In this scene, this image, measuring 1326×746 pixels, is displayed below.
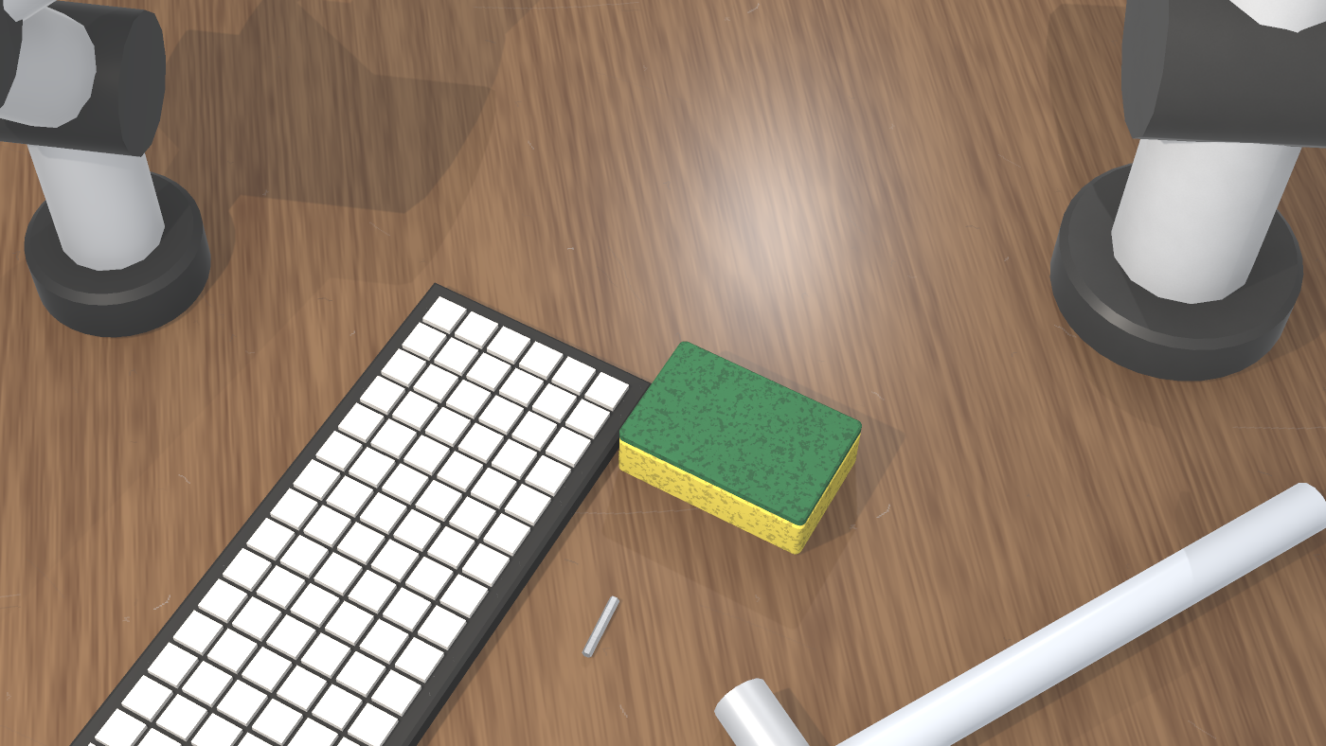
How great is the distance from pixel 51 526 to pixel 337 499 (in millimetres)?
139

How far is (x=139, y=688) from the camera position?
0.92 m

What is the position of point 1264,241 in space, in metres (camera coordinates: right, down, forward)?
(0.310, -0.068, 1.066)

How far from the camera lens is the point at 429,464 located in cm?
99.7

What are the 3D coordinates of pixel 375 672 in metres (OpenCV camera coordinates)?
(-0.130, 0.135, 0.932)

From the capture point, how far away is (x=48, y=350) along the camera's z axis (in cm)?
105.1

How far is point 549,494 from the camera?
99.2cm

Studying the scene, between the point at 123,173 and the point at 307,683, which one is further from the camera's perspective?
the point at 123,173

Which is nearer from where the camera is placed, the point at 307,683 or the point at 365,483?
the point at 307,683

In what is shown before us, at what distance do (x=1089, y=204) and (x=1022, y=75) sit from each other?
0.428 ft

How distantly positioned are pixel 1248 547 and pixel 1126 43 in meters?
0.24

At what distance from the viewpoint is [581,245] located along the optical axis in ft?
3.60

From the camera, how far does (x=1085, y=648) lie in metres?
0.94

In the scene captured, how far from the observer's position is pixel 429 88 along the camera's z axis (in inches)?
45.74

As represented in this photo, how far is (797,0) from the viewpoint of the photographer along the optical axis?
120.9cm

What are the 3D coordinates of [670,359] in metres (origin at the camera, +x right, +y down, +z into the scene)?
(0.003, -0.007, 1.016)

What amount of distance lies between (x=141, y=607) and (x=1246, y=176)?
0.55 metres

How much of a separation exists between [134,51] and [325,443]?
8.10 inches

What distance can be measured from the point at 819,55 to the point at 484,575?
39.4cm

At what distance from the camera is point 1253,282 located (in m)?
1.05

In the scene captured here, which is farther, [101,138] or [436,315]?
[436,315]
